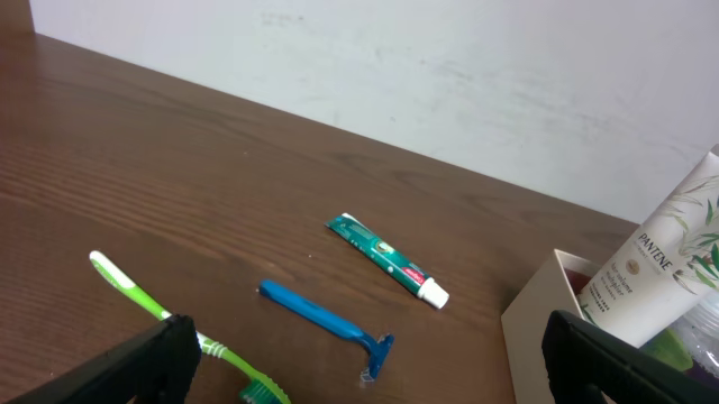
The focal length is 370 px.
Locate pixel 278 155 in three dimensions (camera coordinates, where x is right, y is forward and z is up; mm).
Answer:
(-113, 486, 64)

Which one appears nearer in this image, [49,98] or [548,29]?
[49,98]

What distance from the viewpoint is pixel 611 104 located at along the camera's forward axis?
549 millimetres

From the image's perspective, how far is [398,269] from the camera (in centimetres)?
34.7

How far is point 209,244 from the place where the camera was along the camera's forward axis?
1.071 feet

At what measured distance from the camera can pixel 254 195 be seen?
401 millimetres

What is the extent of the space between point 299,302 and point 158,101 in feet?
1.291

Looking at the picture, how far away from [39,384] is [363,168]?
0.399 metres

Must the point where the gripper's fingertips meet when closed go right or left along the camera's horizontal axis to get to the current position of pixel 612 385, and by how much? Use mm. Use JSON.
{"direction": "right", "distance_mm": 49}

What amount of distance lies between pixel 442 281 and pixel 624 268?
6.40 inches

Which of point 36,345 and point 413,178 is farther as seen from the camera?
point 413,178

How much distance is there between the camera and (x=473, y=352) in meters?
0.313

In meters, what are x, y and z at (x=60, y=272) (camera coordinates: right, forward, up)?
(-0.220, 0.262, -0.050)

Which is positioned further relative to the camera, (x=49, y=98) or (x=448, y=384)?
(x=49, y=98)

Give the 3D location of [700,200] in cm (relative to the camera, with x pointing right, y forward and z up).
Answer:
(20.9, 22.4, 0.2)

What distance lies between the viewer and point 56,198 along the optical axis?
12.47 inches

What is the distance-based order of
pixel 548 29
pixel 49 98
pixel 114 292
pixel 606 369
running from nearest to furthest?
pixel 606 369 < pixel 114 292 < pixel 49 98 < pixel 548 29

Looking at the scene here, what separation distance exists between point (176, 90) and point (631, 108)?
69.5cm

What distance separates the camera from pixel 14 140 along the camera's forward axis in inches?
14.21

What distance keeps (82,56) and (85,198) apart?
0.365 metres

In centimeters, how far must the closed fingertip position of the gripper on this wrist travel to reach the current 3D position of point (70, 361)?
22.2

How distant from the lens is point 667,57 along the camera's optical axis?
0.508m

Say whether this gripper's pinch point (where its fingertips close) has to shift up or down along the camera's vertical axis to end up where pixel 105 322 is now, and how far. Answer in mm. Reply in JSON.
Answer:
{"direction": "down", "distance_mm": 47}

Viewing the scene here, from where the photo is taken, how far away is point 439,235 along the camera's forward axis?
0.445m

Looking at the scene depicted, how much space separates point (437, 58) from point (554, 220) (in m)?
0.308

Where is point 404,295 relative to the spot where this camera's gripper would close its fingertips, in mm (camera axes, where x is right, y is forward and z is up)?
(41, 249, -54)

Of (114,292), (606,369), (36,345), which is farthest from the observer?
(114,292)
